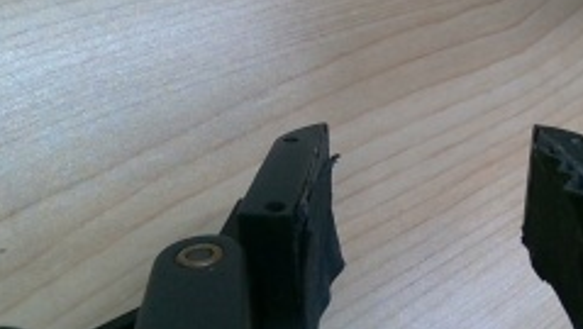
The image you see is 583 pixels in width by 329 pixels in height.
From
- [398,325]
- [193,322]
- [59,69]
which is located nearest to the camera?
[193,322]

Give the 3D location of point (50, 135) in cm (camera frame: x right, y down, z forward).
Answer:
(-5.3, -0.7, 12.8)

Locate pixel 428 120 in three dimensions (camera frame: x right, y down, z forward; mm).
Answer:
(42, -13, 156)

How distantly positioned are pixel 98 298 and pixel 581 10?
17.9 centimetres

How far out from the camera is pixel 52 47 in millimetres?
129

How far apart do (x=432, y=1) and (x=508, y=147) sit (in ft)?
0.17

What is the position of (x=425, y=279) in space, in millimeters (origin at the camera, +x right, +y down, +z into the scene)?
(40, 34, 152)

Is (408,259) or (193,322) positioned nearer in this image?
(193,322)

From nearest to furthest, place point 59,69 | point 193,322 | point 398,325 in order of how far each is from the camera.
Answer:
point 193,322, point 59,69, point 398,325

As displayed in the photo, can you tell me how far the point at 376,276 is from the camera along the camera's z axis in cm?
14.8

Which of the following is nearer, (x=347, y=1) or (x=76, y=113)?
(x=76, y=113)

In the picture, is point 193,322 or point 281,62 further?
point 281,62

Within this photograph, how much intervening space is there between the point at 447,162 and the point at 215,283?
0.346ft

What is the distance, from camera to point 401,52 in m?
0.15

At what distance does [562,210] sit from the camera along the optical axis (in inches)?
3.20

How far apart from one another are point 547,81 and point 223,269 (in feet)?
0.47

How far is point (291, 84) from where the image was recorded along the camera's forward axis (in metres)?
0.14

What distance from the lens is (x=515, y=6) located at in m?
0.17

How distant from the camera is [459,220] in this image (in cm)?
15.7

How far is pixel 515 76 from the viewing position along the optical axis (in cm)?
16.7

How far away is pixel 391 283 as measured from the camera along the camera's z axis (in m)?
0.15

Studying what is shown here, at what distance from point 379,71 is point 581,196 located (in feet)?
0.28

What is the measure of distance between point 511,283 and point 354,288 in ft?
0.18
